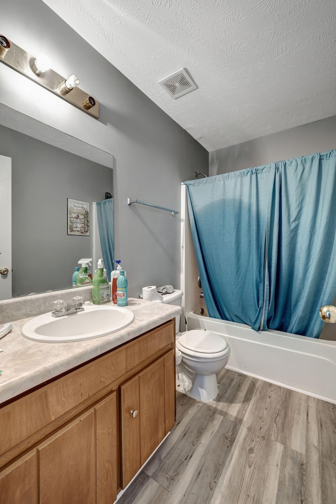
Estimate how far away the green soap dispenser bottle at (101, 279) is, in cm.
126.6
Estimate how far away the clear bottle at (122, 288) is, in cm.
125.4
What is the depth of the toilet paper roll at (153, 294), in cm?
158.7
